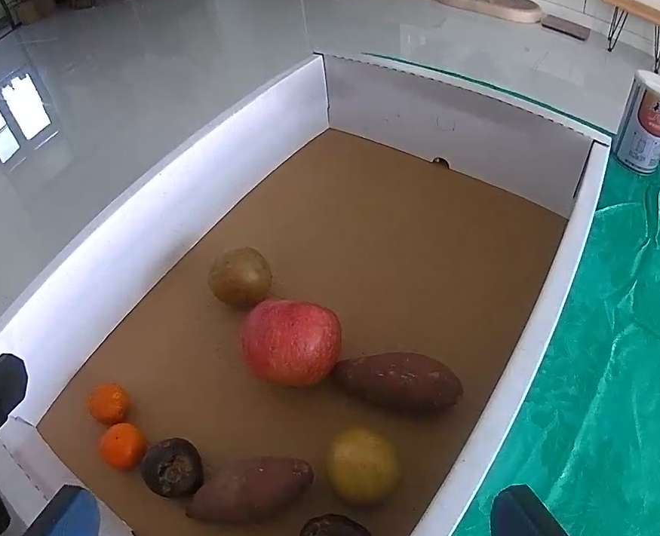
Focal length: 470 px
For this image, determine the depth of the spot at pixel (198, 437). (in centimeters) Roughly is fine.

About 29 centimeters.

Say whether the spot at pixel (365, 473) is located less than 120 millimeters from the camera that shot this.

no

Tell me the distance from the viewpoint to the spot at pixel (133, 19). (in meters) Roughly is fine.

About 2.65 meters from the camera.

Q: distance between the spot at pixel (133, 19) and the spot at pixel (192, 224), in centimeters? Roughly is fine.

It's about 306 centimeters.

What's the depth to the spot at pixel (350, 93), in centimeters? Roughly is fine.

Estimated at 47 centimeters.

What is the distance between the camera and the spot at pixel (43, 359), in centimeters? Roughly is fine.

I'd say 29 centimeters.

